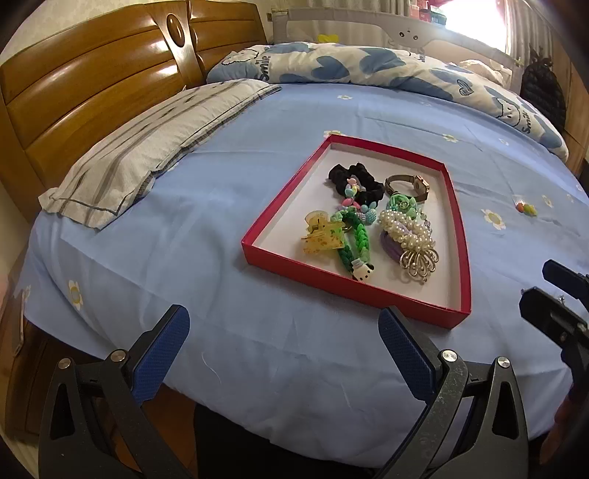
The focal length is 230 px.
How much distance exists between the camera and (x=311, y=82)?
748 millimetres

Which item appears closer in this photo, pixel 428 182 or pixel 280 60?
pixel 428 182

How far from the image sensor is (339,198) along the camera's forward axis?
0.916 feet

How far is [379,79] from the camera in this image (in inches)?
26.62

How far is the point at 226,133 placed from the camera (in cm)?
46.2

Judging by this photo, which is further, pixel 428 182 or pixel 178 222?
pixel 428 182

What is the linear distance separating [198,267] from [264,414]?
6.01 inches

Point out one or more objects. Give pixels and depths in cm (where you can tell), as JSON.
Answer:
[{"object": "striped pillow", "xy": [147, 155], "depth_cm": 34.9}, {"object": "black scrunchie", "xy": [370, 194], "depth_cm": 25.5}, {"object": "shallow red tray", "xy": [279, 206], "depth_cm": 25.0}, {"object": "pearl band", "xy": [405, 230]}, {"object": "wooden headboard", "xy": [92, 85]}, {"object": "watch", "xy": [409, 186], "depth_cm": 29.6}]

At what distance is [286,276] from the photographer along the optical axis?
0.661 feet

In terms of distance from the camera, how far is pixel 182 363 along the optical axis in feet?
0.525

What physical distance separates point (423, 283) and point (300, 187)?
7.42 inches

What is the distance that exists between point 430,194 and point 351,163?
5.37 inches

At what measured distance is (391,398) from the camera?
0.127 meters

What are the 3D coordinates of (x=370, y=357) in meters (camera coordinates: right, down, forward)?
(0.067, 0.089, 0.151)

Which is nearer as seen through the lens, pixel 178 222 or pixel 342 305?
pixel 342 305

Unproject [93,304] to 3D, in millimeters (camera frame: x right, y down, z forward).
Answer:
(-232, 75, 196)

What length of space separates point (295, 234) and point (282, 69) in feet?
2.673

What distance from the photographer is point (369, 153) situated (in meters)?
0.353
